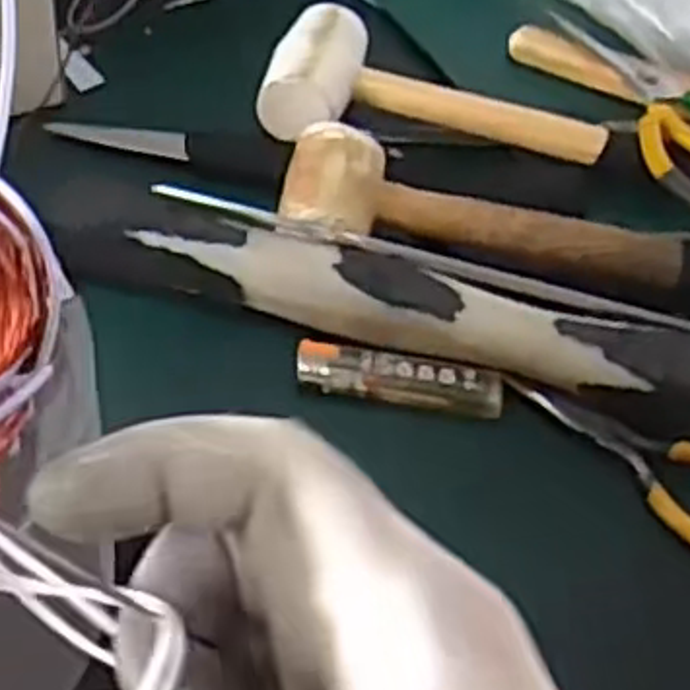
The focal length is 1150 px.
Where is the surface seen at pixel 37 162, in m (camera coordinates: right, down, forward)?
(-0.151, -0.089, 0.548)

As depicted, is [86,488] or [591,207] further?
[591,207]

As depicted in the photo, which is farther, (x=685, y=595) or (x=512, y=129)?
(x=512, y=129)

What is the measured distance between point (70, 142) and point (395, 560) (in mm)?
416

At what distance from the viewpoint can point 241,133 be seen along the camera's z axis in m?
0.58

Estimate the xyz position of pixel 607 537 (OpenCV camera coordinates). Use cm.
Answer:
(10.2, 7.5, 46.8)

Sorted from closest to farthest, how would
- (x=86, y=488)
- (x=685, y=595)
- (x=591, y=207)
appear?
(x=86, y=488) < (x=685, y=595) < (x=591, y=207)

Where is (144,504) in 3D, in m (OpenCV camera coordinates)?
(-0.036, 0.028, 0.206)

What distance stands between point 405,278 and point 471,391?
5.4cm

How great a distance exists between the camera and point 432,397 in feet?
1.58

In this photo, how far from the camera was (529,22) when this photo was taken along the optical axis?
650 millimetres

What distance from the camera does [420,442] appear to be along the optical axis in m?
0.48

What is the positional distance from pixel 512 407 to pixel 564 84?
22.5cm

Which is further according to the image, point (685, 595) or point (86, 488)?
point (685, 595)

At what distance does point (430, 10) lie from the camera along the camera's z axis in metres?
0.67

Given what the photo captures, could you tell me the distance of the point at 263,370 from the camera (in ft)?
1.60

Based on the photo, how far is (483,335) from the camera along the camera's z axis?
0.48 m

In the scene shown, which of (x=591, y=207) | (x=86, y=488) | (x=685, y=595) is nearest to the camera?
(x=86, y=488)

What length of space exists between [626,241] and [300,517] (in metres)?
0.35

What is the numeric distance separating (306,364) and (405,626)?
293mm

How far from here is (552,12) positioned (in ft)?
2.16

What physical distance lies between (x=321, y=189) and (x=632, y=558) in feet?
0.66

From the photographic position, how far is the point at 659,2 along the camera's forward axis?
0.62 meters
